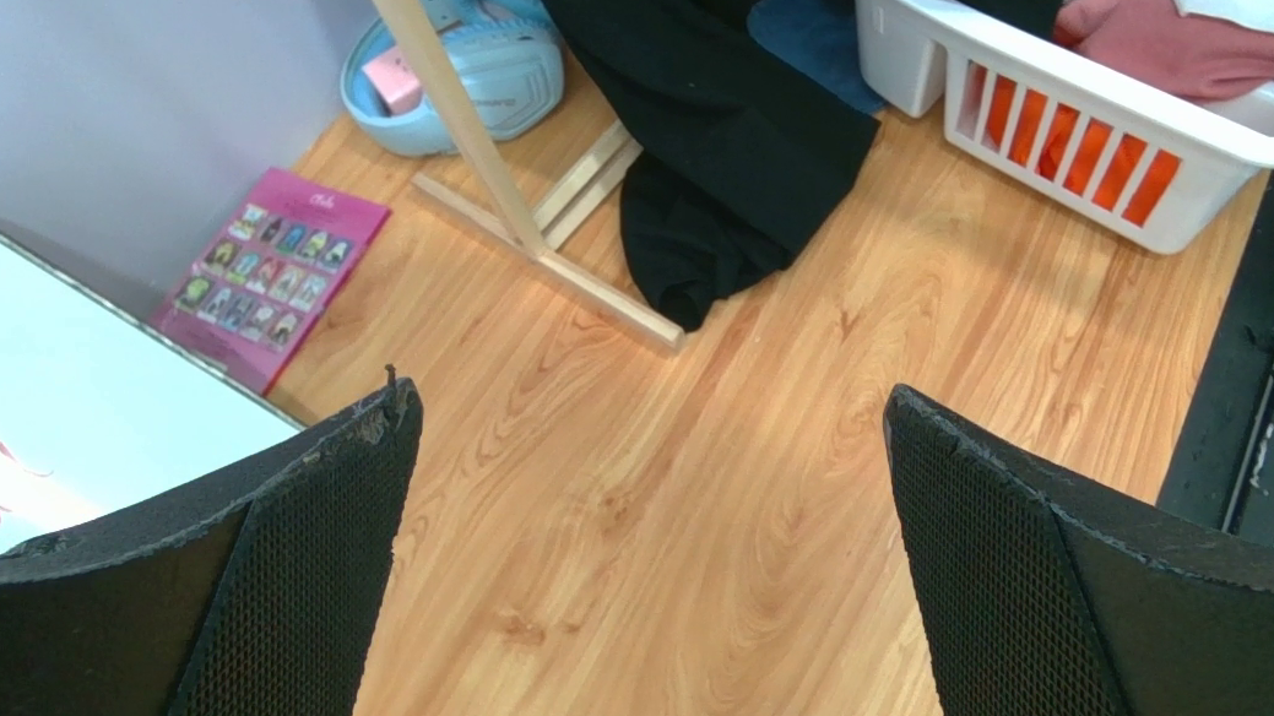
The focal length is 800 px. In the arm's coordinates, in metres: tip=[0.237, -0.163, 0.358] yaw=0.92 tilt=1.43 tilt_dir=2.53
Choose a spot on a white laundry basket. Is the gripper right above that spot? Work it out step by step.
White laundry basket: at (1159, 158)
Spot straight below the gripper: (784, 661)
Gap right in the picture ≈ 0.235 m
Gap up in the picture ≈ 0.246 m
Picture right, in the arm's axes = (cos(yaw), sin(yaw)) = (cos(0.92), sin(0.92)) = (0.606, 0.796)
Picture up, in the arm's axes = (-sin(yaw), cos(yaw)) = (-0.796, 0.606)
Move = gap right * picture right + gap up * picture up = 0.235 * (0.606, 0.796) + 0.246 * (-0.796, 0.606) = (-0.053, 0.336) m
Target = tip + move = (0.237, -0.163) + (-0.053, 0.336) = (0.184, 0.173) m
Length of the move = sqrt((-0.053)^2 + 0.336^2) = 0.340 m
Lined up (within 0.02 m)? 0.340 >= 0.02, so no
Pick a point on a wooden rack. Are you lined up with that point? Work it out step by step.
Wooden rack: at (537, 228)
Spot straight below the gripper: (784, 661)
Gap right in the picture ≈ -0.151 m
Gap up in the picture ≈ 0.279 m
Picture right, in the arm's axes = (cos(yaw), sin(yaw)) = (cos(0.92), sin(0.92)) = (0.606, 0.796)
Picture up, in the arm's axes = (-sin(yaw), cos(yaw)) = (-0.796, 0.606)
Move = gap right * picture right + gap up * picture up = -0.151 * (0.606, 0.796) + 0.279 * (-0.796, 0.606) = (-0.314, 0.049) m
Target = tip + move = (0.237, -0.163) + (-0.314, 0.049) = (-0.077, -0.114) m
Length of the move = sqrt((-0.314)^2 + 0.049^2) = 0.318 m
Lined up (within 0.02 m)? 0.318 >= 0.02, so no
